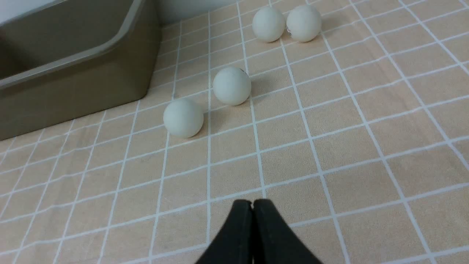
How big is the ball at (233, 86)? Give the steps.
True size: about 3.9 cm
Opposite edges: (214, 77), (249, 94)
Size in the image = sqrt((249 - 214)^2 + (94 - 77)^2) = 39 px
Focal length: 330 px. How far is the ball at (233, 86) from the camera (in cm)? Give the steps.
Depth = focal length * true size / size in the image = 330 * 3.9 / 39 = 33.0 cm
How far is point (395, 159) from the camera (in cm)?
25.1
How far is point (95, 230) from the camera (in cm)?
30.0
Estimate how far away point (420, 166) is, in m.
0.24
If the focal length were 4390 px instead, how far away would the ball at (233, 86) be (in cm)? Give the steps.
Depth = focal length * true size / size in the image = 4390 * 3.9 / 39 = 439.0 cm
